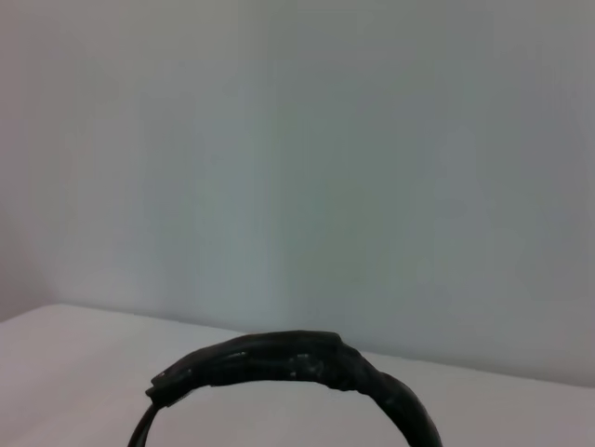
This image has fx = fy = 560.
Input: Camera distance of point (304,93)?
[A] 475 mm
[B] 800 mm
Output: A
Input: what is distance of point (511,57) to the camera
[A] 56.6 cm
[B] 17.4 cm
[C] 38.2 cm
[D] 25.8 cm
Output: C
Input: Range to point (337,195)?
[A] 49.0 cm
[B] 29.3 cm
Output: A
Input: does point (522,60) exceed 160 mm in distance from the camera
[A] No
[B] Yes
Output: B
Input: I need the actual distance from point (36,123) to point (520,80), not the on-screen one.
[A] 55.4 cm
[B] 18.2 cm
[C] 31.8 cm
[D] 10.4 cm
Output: A
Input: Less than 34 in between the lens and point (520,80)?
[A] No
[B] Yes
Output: B
